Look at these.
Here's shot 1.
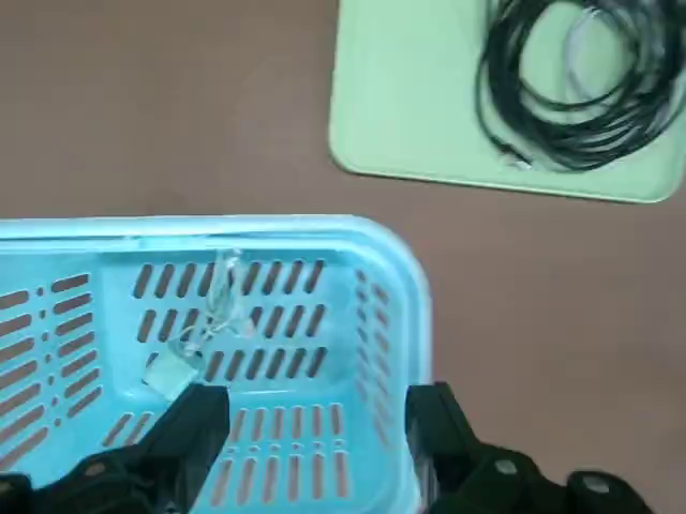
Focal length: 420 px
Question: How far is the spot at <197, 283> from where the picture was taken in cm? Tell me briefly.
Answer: The depth of the spot at <197, 283> is 42.6 cm.

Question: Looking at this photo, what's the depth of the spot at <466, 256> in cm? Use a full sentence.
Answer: The spot at <466, 256> has a depth from the camera of 44.3 cm.

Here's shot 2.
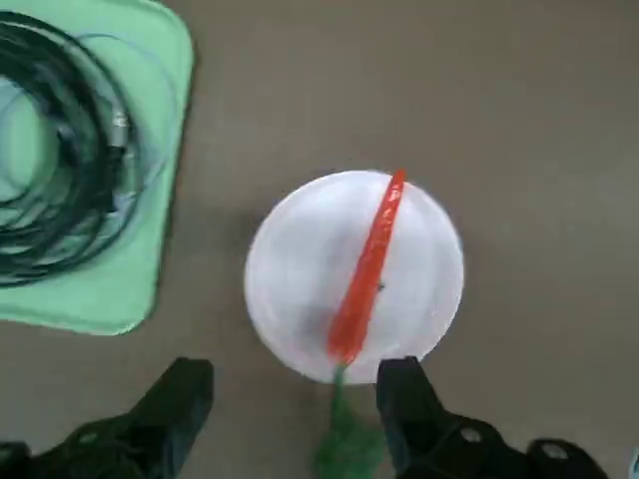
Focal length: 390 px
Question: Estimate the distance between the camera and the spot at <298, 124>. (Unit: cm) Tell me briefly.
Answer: The scene depth at the spot at <298, 124> is 31.5 cm.

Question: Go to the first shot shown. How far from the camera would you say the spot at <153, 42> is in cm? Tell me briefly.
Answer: The scene depth at the spot at <153, 42> is 38.9 cm.

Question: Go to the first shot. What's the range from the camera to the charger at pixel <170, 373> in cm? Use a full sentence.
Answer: The image puts the charger at pixel <170, 373> at a depth of 41.1 cm.

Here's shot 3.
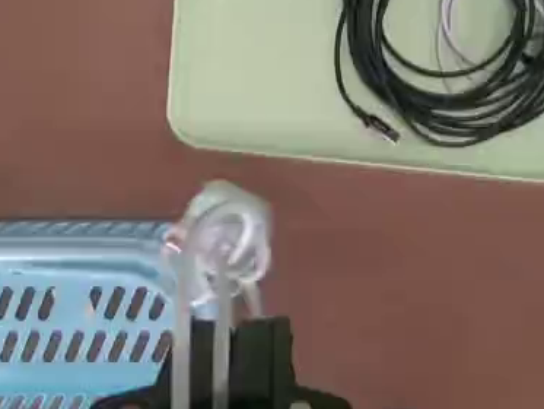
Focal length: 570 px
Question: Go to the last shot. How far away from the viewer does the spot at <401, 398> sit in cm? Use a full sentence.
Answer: The range from the camera to the spot at <401, 398> is 58.4 cm.

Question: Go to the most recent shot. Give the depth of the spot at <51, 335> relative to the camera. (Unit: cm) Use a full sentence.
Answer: Along the camera's viewing axis, the spot at <51, 335> is 56.4 cm out.

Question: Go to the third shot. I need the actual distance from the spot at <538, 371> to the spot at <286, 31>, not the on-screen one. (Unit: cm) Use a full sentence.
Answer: Taking depth into account, the spot at <538, 371> and the spot at <286, 31> are 42.0 cm apart.

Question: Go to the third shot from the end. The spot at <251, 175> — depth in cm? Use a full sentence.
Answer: The distance from the camera to the spot at <251, 175> is 41.3 cm.

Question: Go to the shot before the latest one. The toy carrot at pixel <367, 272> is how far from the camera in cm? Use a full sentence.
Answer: The toy carrot at pixel <367, 272> appears at a camera distance of 32.6 cm.

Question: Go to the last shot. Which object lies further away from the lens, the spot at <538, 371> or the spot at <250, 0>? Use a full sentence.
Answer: Depth comparison of the spot at <538, 371> and the spot at <250, 0>: the farther is the spot at <538, 371>.

